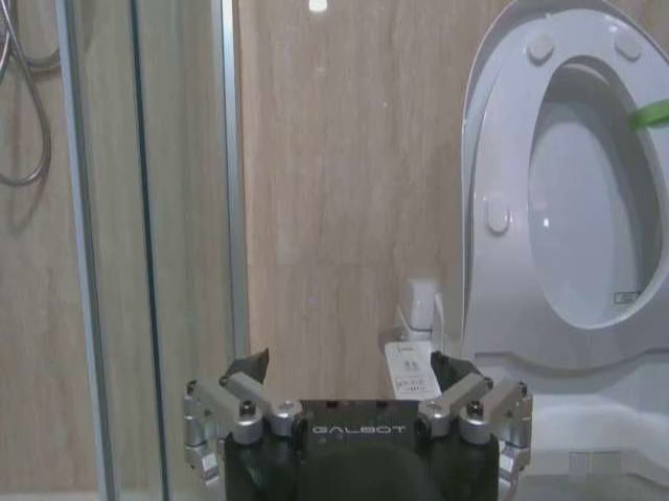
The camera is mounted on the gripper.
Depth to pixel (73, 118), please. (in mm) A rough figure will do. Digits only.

349

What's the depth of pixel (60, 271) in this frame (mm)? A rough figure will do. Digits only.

803

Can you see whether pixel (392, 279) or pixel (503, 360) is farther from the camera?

pixel (392, 279)

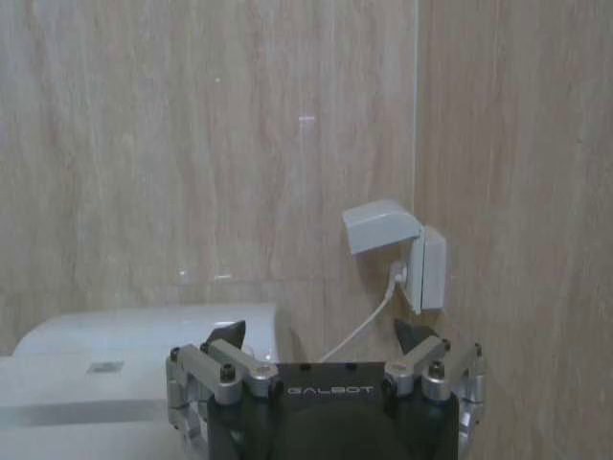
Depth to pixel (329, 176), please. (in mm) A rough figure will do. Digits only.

613

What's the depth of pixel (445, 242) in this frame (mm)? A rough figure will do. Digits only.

482

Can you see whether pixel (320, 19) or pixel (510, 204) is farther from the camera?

pixel (320, 19)

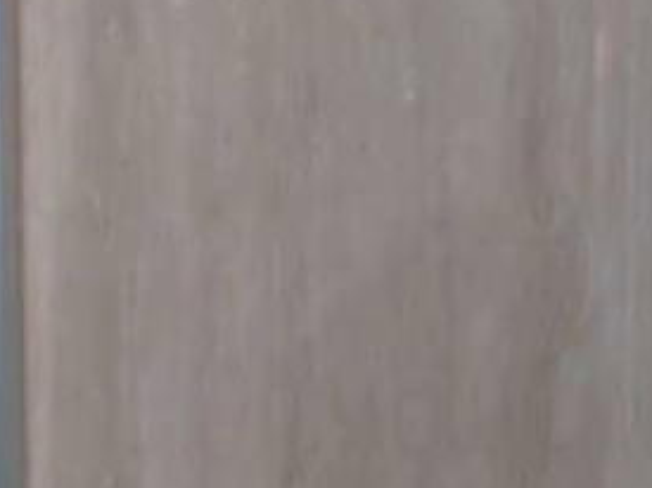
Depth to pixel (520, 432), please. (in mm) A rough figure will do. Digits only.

563

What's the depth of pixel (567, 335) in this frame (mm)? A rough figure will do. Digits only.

571

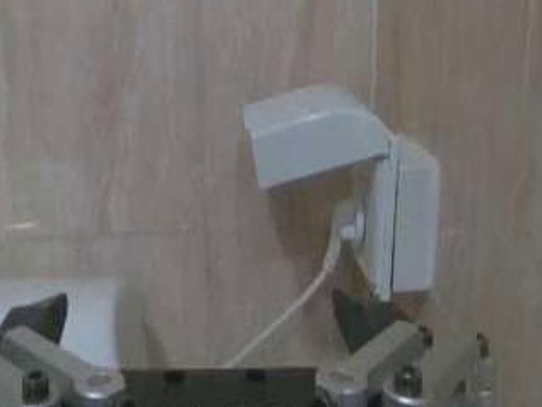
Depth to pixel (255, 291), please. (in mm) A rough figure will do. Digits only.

633

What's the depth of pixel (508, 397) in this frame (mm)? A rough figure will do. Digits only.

409

